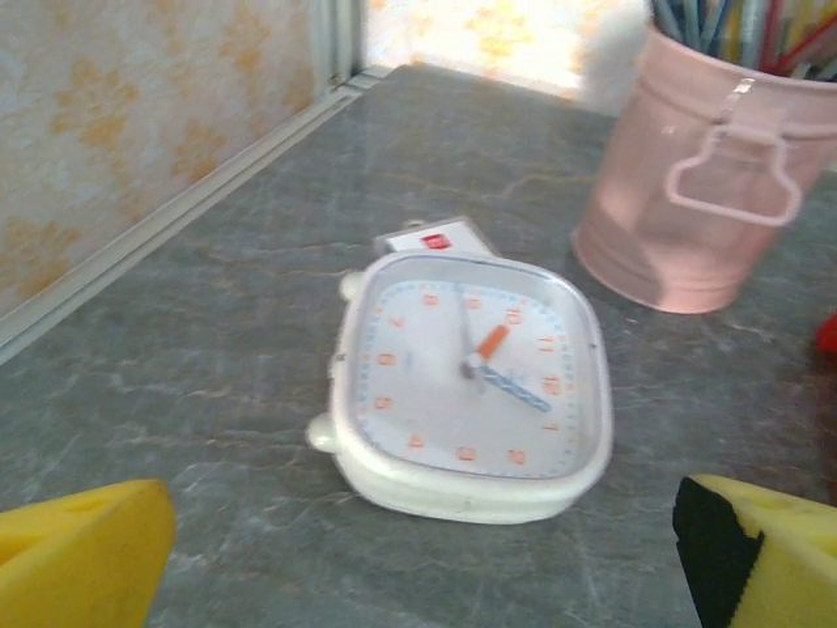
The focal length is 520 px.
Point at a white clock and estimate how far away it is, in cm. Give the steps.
Location: (471, 393)
Endpoints: (331, 370), (611, 405)
Size in pixels = sqrt((611 - 331)^2 + (405 - 370)^2) = 282 px
Actual size: about 9.1 cm
Depth = focal length * actual size / size in pixels = 520 * 9.1 / 282 = 16.8 cm
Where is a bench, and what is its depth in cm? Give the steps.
Location: (196, 340)
Endpoints: (28, 347), (810, 347)
Size in pixels = 810 - 28 = 782 px
Actual size: about 35.7 cm
Depth = focal length * actual size / size in pixels = 520 * 35.7 / 782 = 23.7 cm
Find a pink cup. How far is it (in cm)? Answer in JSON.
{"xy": [687, 183], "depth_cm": 21.3}
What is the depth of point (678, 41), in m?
0.209
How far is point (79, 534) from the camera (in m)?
0.072
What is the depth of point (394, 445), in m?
0.158
